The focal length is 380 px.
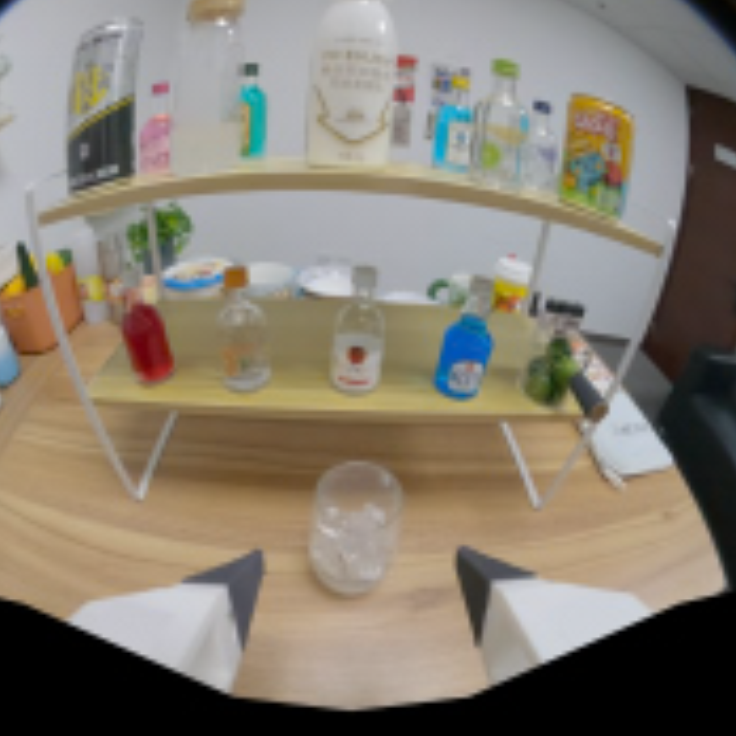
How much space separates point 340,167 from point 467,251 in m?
2.024

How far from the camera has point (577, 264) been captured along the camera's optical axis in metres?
2.095

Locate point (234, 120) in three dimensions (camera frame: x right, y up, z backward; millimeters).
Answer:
(-81, 157, -182)

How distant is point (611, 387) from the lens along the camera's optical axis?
0.279 m

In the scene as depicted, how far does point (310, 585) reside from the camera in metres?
0.302

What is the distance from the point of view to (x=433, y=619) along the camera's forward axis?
0.921 ft

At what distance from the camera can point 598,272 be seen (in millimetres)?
2129

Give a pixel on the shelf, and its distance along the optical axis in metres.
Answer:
(332, 395), 0.290 metres

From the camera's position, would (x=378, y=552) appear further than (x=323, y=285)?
No

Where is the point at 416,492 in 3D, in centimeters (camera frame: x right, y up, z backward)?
(5.7, -14.3, -40.6)

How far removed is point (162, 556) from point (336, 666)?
0.203 metres

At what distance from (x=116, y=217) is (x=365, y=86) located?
1.606m

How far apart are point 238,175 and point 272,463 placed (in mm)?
335

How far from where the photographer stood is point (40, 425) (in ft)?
1.318

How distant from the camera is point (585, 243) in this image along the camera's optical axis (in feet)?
6.601

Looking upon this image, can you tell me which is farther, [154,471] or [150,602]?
[154,471]

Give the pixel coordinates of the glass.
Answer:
(357, 526)

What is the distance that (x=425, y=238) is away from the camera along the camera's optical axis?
1982 millimetres

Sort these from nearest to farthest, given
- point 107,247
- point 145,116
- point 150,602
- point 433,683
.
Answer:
1. point 150,602
2. point 433,683
3. point 107,247
4. point 145,116
